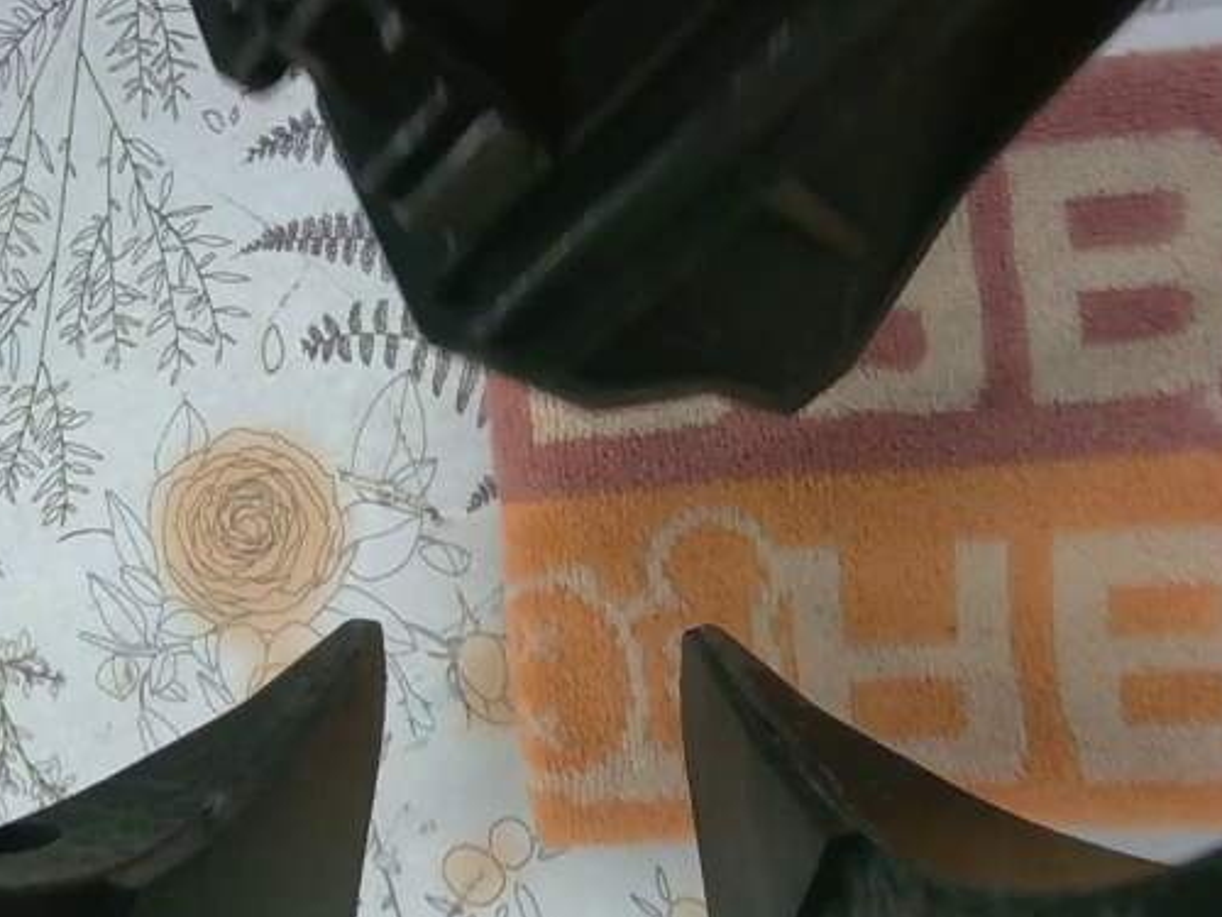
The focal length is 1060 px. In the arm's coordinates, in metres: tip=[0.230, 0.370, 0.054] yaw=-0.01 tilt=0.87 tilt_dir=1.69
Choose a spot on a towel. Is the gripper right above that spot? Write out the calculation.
Towel: at (1140, 544)
Where the gripper would land: (563, 613)
Offset right in the image: about 0.093 m
Offset up in the image: about 0.013 m
Image right, in the arm's axes = (cos(yaw), sin(yaw)) = (cos(-0.01), sin(-0.01)) = (1.000, -0.010)
Image up, in the arm's axes = (-sin(yaw), cos(yaw)) = (0.010, 1.000)
Move = offset right * image right + offset up * image up = 0.093 * (1.000, -0.010) + 0.013 * (0.010, 1.000) = (0.093, 0.012) m
Target = tip + move = (0.230, 0.370) + (0.093, 0.012) = (0.323, 0.382) m
Distance to move = sqrt(0.093^2 + 0.012^2) = 0.094 m
Lined up (within 0.02 m)? 0.094 >= 0.02, so no
